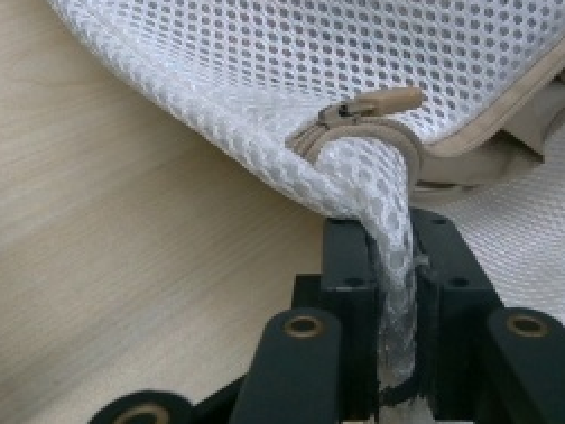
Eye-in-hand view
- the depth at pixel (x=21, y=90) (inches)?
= 8.1
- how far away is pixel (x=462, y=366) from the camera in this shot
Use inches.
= 2.9
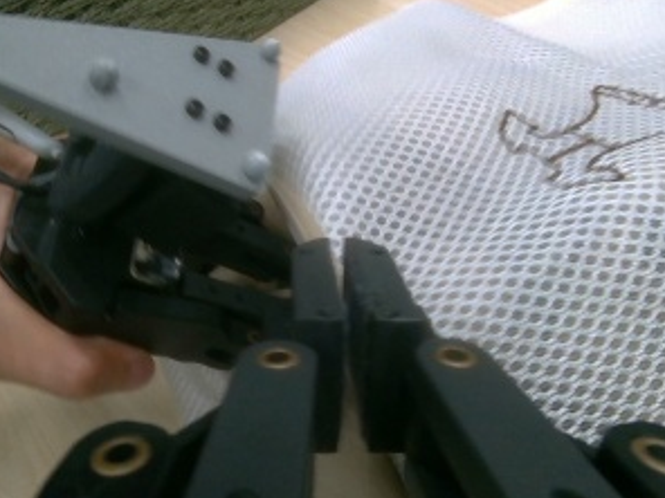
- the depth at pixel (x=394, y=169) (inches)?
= 6.7
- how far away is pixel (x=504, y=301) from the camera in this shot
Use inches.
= 5.3
